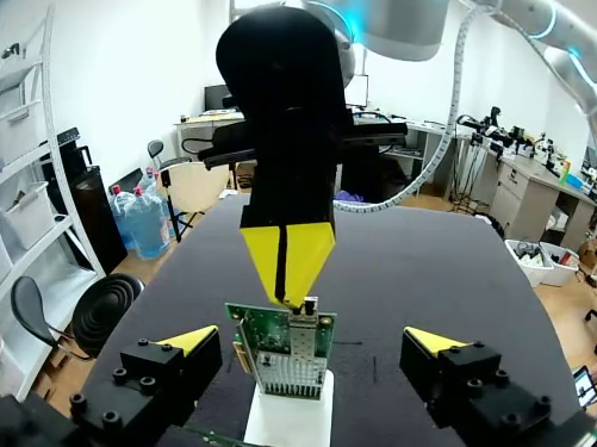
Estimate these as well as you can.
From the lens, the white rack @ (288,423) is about 0.18m away.
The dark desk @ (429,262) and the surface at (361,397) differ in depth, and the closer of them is the surface at (361,397).
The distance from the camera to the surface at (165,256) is 1.62m.
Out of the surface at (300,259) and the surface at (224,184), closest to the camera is the surface at (300,259).
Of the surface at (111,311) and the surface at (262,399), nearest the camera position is the surface at (262,399).
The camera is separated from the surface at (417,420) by 0.17m.
